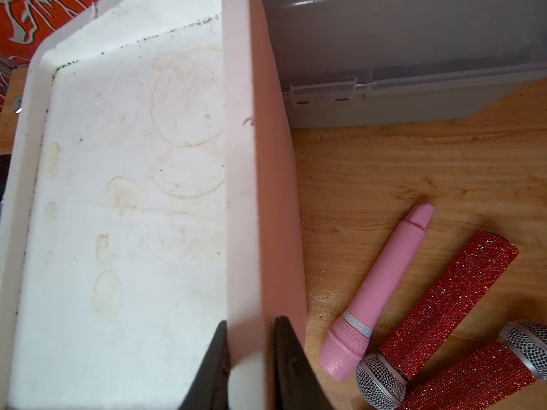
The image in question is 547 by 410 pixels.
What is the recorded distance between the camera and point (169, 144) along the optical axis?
0.13 metres

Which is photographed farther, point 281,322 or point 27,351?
point 27,351

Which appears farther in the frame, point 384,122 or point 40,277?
point 384,122

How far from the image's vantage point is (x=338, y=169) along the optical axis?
0.36 meters

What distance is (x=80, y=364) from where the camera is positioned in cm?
12.2

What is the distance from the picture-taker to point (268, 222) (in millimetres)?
96

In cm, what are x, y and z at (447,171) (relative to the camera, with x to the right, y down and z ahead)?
(23.5, -4.3, 33.2)

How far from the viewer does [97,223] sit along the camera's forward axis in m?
0.13

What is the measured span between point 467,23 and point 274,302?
24.9 centimetres

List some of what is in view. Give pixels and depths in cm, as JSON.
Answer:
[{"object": "pink microphone", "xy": [378, 294], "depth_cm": 29.7}, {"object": "white cabinet", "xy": [131, 212], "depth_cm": 13.0}]

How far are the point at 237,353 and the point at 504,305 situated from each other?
372mm

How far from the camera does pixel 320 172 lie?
0.36 meters

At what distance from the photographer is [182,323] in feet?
0.38

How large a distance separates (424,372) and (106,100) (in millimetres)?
427

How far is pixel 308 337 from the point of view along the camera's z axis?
33.2 centimetres

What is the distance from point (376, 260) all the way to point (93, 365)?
30.7 cm

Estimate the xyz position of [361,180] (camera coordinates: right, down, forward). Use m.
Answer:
(0.129, -0.035, 0.351)

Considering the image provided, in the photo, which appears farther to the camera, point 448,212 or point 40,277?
point 448,212
